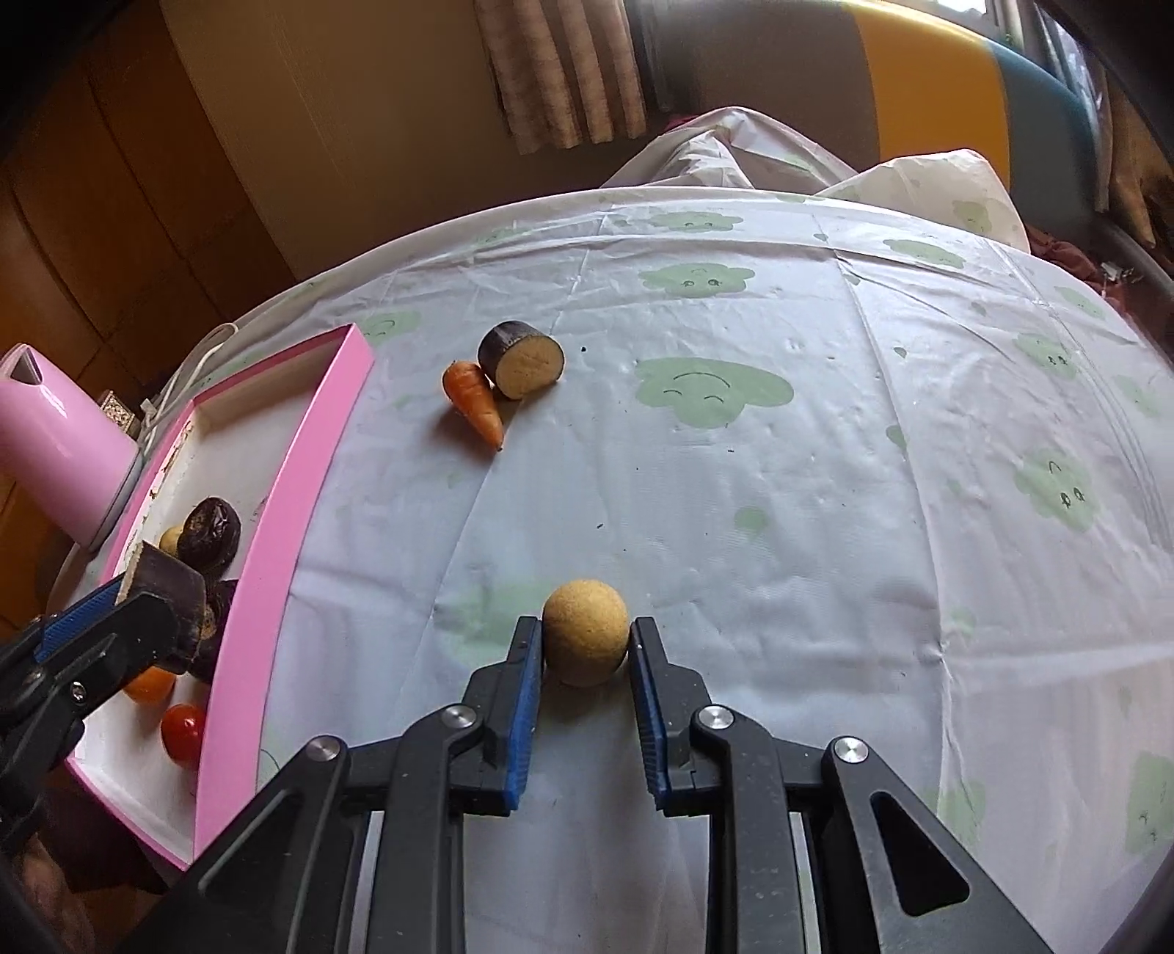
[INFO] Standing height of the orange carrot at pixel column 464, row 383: 1.9 cm
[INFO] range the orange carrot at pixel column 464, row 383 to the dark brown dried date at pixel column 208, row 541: 15.4 cm
